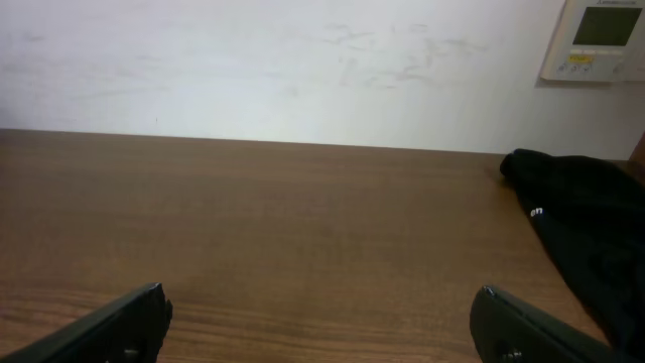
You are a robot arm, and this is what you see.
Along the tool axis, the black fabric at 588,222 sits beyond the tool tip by 26.6 centimetres.
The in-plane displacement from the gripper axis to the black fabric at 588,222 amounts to 32.3 centimetres right and 13.8 centimetres down.
